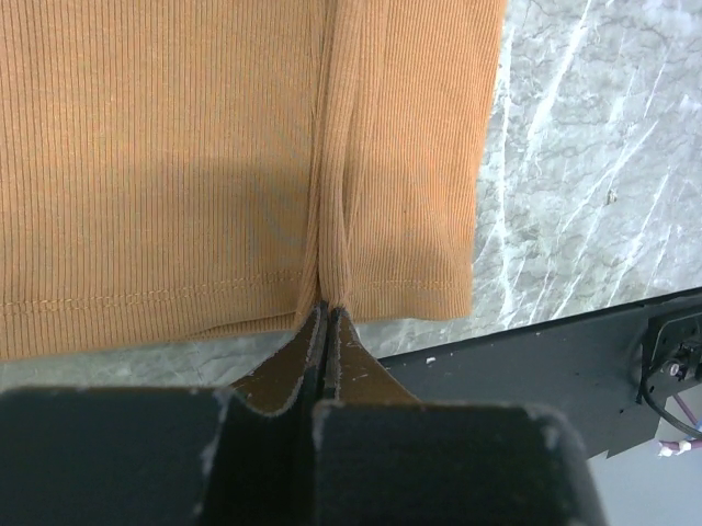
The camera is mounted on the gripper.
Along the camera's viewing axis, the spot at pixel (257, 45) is 5.5 inches out.
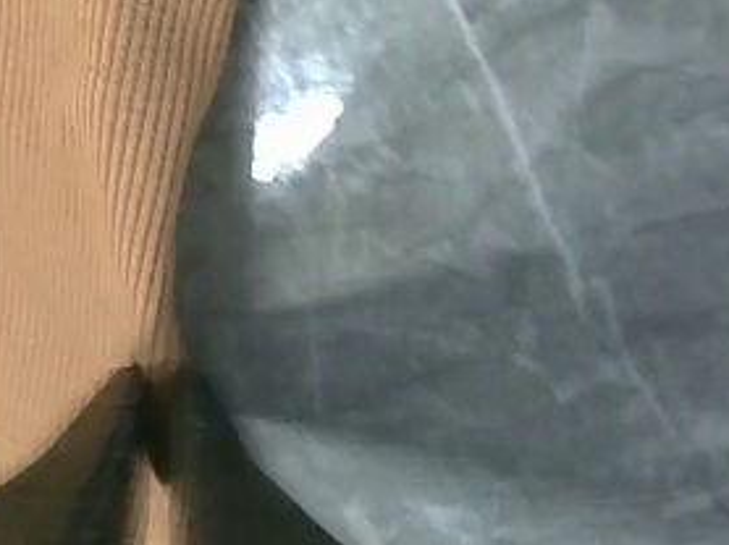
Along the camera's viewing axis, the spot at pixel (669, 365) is 5.1 inches out.
